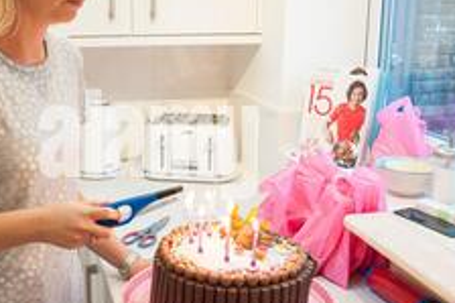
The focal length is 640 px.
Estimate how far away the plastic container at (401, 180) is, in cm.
141.2
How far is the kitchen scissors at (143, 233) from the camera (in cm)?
137.3
